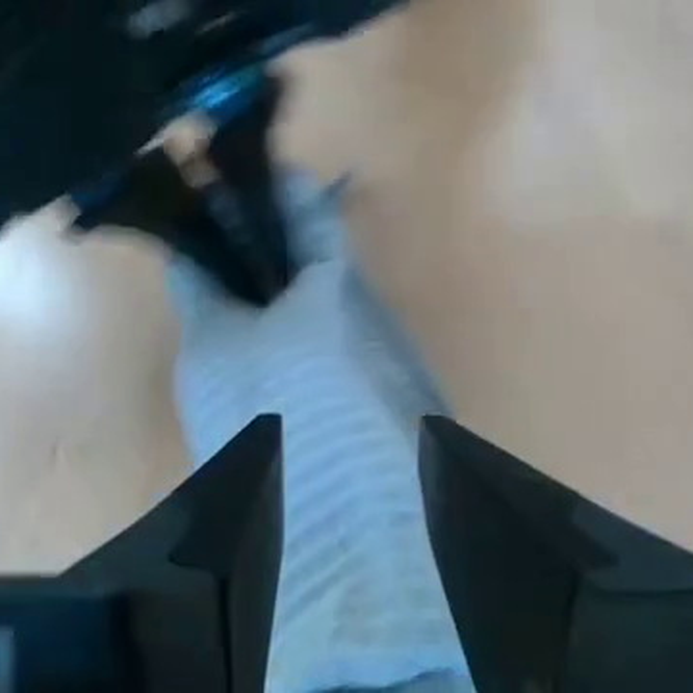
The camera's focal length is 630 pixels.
1. The cloth seen at (x=310, y=359) — how far ahead of the fingertips along the approach axis? [inches] A rough figure will do.
Approx. 4 inches.
2. Within 0.4 inches, is the end effector aimed at the cloth seen at (x=310, y=359)?
No.
